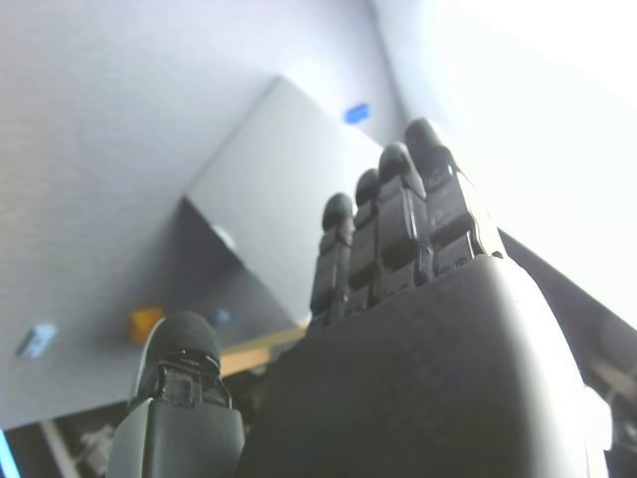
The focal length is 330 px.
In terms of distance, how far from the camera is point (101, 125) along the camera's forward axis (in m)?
0.221

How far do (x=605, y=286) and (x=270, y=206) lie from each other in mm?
487

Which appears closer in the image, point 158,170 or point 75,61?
point 75,61

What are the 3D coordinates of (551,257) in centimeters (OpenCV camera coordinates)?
(33.6, 0.5, 52.1)

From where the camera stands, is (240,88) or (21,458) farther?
(21,458)

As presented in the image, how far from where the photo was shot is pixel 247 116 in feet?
0.971

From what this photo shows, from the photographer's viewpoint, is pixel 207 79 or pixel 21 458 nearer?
pixel 207 79

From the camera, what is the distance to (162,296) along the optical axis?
0.386 metres

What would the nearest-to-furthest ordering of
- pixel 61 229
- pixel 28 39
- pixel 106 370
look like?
pixel 28 39 → pixel 61 229 → pixel 106 370

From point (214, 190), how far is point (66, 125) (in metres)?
0.110

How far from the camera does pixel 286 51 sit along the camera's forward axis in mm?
284

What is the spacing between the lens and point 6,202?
21.0cm

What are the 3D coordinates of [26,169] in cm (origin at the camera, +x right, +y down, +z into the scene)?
(-20.2, -5.5, 20.6)

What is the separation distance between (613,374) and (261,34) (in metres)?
0.615

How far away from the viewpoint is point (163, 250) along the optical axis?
0.337 m

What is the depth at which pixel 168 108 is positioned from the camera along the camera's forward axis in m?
0.244

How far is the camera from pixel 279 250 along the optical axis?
257 mm

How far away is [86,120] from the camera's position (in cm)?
21.2

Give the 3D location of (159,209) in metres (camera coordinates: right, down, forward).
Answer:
(-0.166, -0.041, 0.301)

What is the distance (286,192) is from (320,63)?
147 millimetres

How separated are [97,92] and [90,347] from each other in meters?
0.285

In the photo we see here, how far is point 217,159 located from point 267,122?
0.057m

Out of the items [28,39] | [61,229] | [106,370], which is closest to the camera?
[28,39]
